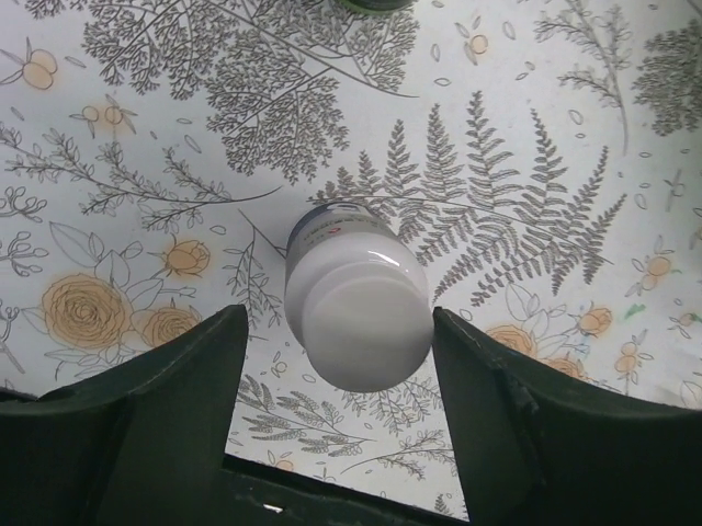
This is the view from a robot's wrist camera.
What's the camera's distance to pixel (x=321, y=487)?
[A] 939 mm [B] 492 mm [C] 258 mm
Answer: [C]
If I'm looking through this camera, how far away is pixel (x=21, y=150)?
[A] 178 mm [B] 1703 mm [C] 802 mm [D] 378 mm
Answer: [A]
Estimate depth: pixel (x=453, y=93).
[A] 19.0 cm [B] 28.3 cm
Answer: [A]
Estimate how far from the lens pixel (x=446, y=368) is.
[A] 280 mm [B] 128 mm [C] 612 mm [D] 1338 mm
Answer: [B]
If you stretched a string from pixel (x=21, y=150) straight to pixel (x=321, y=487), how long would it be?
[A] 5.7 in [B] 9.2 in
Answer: [B]
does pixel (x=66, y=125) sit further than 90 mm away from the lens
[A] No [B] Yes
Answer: [B]
